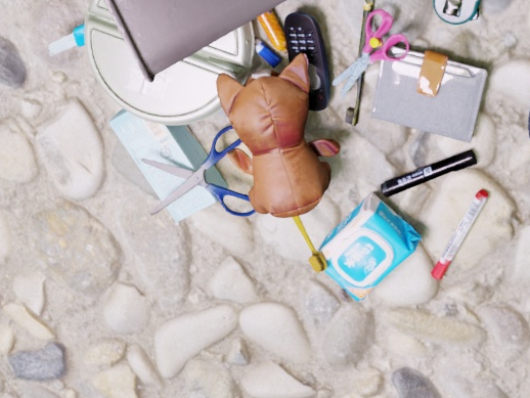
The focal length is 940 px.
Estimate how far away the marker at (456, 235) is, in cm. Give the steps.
Edges: (486, 189), (434, 279)
Actual span across the view ≈ 13.3 cm
Span in pixels = √((486 − 434)² + (279 − 189)²) = 104 px
Depth = focal length × actual span / span in pixels = 940 × 13.3 / 104 = 120.2 cm
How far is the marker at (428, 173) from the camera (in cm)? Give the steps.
Edges: (379, 191), (476, 155)
Actual span across the view ≈ 13.2 cm
Span in pixels = √((476 − 379)² + (191 − 155)²) = 103 px
Depth = focal length × actual span / span in pixels = 940 × 13.2 / 103 = 120.5 cm
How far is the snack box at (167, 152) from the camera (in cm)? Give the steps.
Edges: (121, 110), (192, 214)
Actual span across the view ≈ 17.3 cm
Span in pixels = √((192 − 121)² + (214 − 110)²) = 126 px
Depth = focal length × actual span / span in pixels = 940 × 17.3 / 126 = 129.1 cm
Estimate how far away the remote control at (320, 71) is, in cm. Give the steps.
Edges: (295, 11), (325, 109)
Actual span across the view ≈ 12.9 cm
Span in pixels = √((325 − 295)² + (109 − 11)²) = 102 px
Depth = focal length × actual span / span in pixels = 940 × 12.9 / 102 = 118.9 cm
